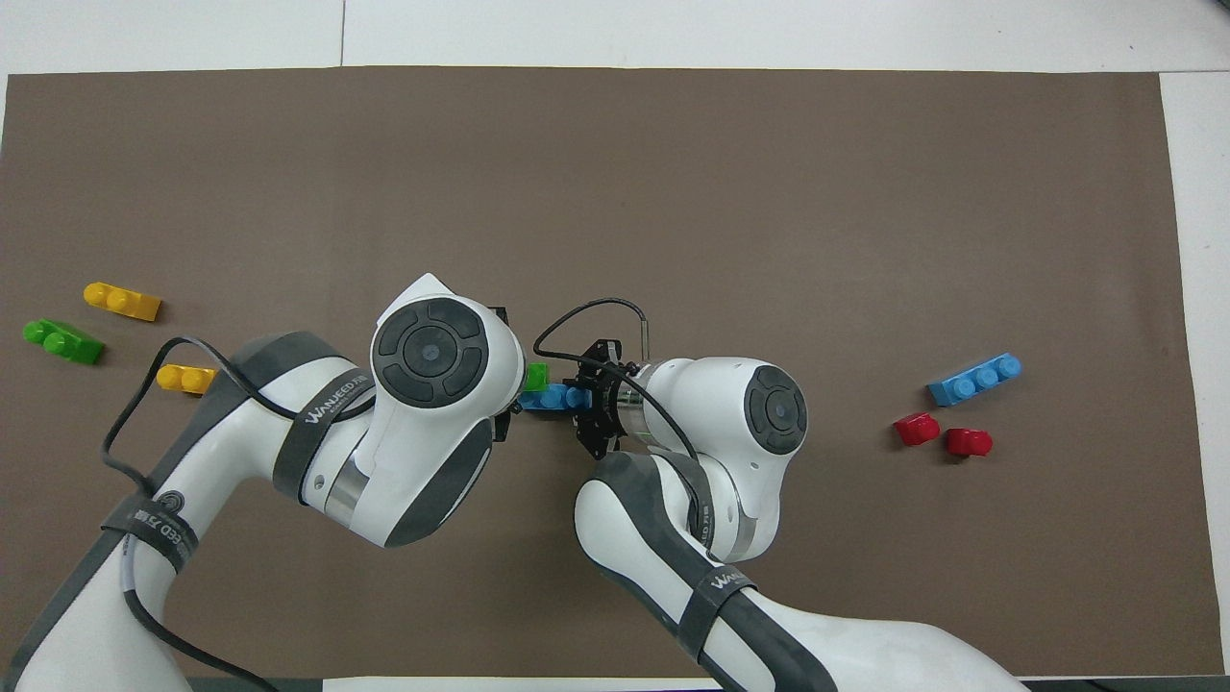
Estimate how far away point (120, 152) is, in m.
0.889
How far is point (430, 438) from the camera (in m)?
0.412
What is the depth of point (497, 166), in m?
0.886
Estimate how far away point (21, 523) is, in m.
0.838
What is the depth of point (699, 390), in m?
0.544
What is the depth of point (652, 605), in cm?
46.6
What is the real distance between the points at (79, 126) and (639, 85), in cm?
76.5
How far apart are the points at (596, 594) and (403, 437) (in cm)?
49.7
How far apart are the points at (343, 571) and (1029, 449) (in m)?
0.882
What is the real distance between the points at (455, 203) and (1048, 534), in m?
0.877
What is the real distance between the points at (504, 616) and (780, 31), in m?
0.859
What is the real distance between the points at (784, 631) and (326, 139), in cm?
82.6
